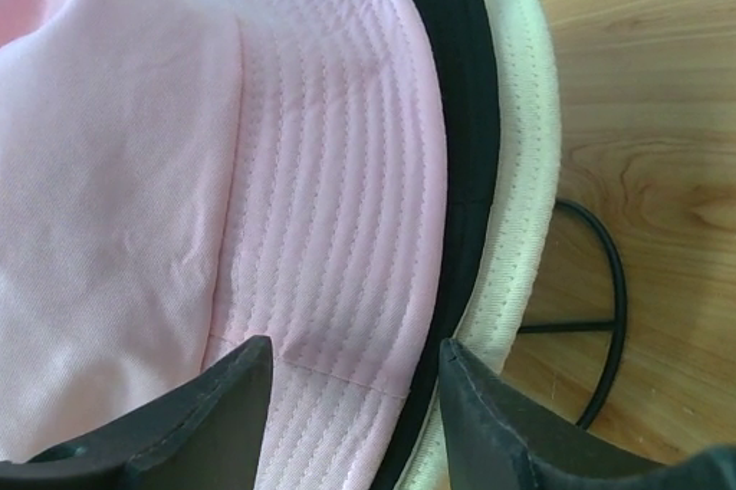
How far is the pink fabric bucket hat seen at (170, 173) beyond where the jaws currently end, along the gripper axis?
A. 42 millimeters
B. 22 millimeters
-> A
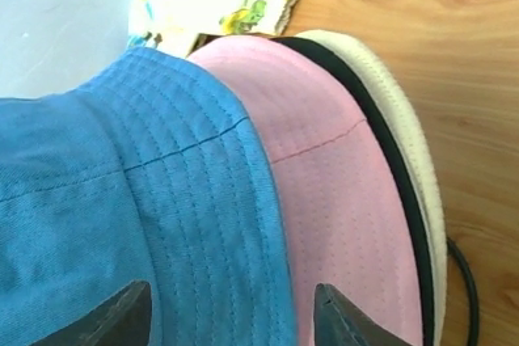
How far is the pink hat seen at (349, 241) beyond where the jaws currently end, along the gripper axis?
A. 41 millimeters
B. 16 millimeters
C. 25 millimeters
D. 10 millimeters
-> A
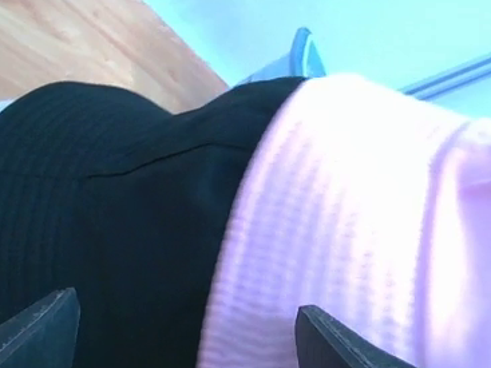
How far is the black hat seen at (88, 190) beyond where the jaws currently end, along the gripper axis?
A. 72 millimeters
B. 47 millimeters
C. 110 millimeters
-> A
